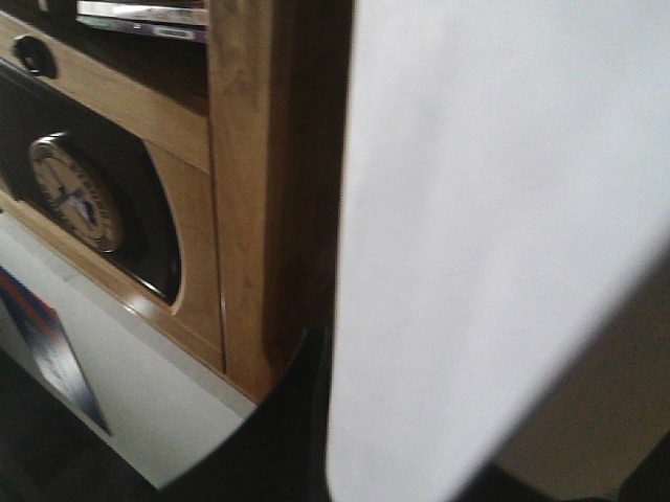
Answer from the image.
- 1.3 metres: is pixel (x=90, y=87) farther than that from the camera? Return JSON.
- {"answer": false}
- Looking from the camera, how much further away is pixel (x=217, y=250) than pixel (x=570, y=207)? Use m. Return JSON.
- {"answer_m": 0.625}
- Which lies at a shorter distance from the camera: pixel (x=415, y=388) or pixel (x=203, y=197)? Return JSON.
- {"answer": "pixel (x=415, y=388)"}
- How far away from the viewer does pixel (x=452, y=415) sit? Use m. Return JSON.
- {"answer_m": 0.068}
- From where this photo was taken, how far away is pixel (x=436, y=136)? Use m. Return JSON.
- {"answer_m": 0.055}
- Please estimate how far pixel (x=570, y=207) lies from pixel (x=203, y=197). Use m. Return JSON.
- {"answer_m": 0.602}
